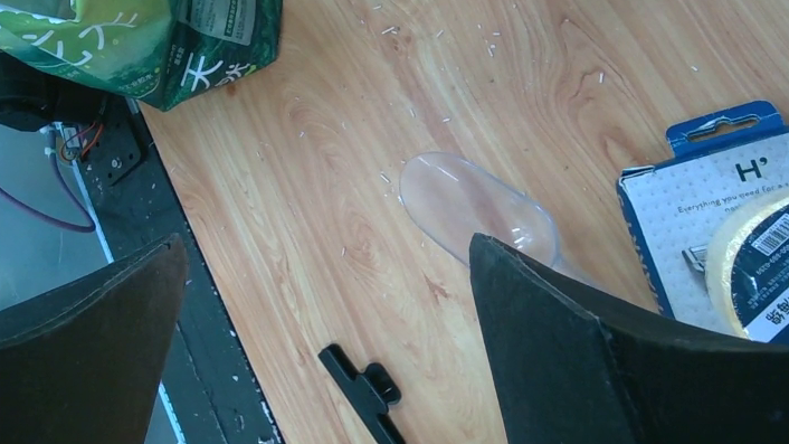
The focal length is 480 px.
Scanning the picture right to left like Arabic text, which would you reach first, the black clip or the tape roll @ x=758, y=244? The tape roll.
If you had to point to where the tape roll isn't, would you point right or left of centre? Left.
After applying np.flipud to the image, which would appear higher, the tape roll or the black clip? The black clip.
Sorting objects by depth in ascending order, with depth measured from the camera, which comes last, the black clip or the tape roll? The black clip.
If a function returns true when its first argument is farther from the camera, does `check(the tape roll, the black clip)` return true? No.
